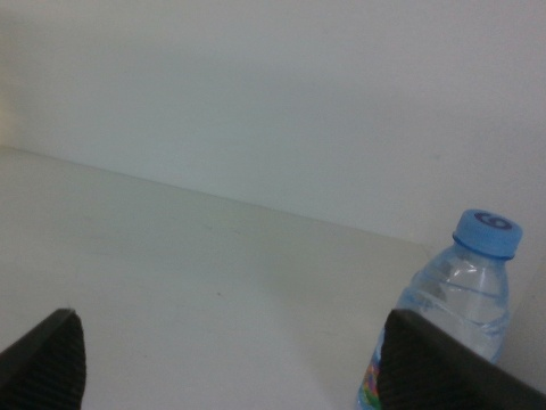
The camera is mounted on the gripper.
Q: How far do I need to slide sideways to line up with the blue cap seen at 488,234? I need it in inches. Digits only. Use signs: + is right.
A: +5.1
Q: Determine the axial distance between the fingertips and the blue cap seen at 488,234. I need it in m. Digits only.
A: 0.135
